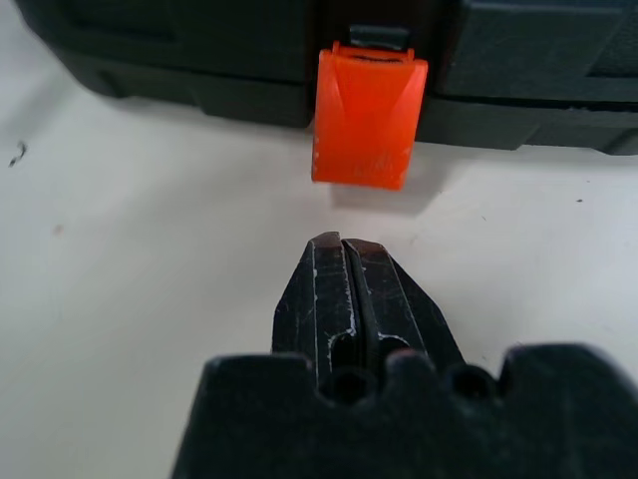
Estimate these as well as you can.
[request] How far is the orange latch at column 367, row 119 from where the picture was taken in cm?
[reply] around 9.5 cm
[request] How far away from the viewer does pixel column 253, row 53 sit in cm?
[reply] around 10.3 cm
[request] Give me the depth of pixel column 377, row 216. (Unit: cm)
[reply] around 12.6 cm
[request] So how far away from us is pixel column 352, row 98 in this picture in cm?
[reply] around 9.3 cm
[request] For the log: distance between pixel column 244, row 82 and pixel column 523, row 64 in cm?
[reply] around 7.3 cm
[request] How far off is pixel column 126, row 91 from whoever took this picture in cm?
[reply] around 14.0 cm
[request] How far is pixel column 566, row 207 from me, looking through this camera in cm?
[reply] around 12.6 cm
